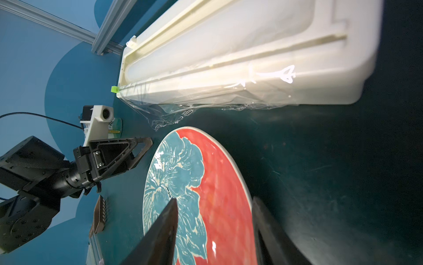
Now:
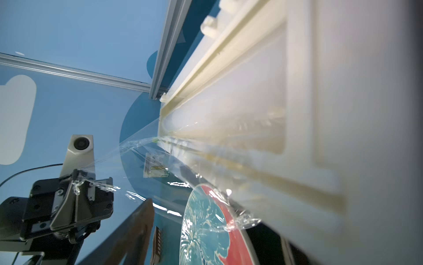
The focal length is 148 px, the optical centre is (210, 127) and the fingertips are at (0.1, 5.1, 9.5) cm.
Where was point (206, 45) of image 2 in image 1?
out of view
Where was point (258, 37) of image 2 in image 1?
out of view
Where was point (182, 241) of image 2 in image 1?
[147, 189]
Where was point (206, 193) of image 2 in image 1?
[181, 137]
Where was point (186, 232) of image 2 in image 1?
[152, 181]
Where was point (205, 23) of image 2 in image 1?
out of view
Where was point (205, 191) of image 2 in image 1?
[180, 135]
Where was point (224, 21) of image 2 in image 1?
out of view
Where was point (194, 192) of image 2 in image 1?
[166, 140]
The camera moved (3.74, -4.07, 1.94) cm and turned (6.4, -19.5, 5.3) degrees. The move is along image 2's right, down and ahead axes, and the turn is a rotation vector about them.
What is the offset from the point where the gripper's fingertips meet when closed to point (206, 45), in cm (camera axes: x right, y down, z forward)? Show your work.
Match in image 1: out of view, so can't triangulate
Depth by eye ≈ 9.9 cm
Right of the camera ≈ -0.3 cm
Down from the camera ≈ -5.1 cm
Offset = (right, down, depth) - fingertips = (-0.3, -5.1, 9.9) - (0.1, 5.1, 9.5) = (-0.4, -10.2, 0.4) cm
Between the fingers? no
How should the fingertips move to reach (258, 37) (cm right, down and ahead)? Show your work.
Match in image 1: out of view, so can't triangulate
Depth by eye ≈ 7.5 cm
Right of the camera ≈ 2.5 cm
Down from the camera ≈ -4.3 cm
Offset = (right, down, depth) - fingertips = (2.5, -4.3, 7.5) - (0.1, 5.1, 9.5) = (2.4, -9.4, -2.0) cm
Between the fingers? no
